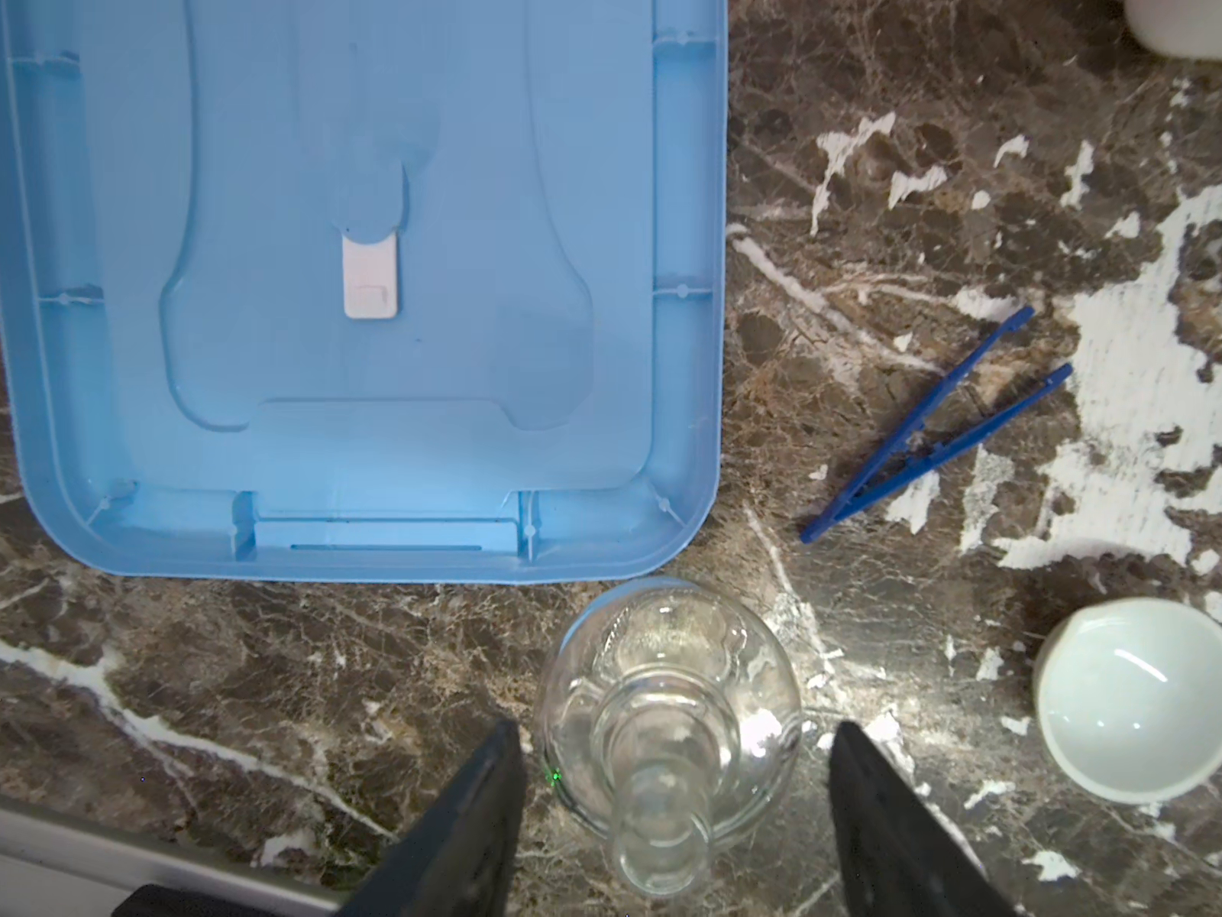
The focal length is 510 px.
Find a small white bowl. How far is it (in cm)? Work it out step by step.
Position in the image: (1142, 673)
Edges: (1124, 599), (1159, 800)
Size in pixels = √((1159 - 1124)² + (800 - 599)²) = 204 px
Real size ≈ 6.6 cm
Distance = focal length × real size / size in pixels = 510 × 6.6 / 204 = 16.5 cm
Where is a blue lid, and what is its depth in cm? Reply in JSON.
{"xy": [357, 227], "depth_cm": 18.0}
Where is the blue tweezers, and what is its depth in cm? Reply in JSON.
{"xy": [856, 498], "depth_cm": 18.3}
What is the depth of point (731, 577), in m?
0.192
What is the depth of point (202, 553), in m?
0.184
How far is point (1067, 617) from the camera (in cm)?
17.3
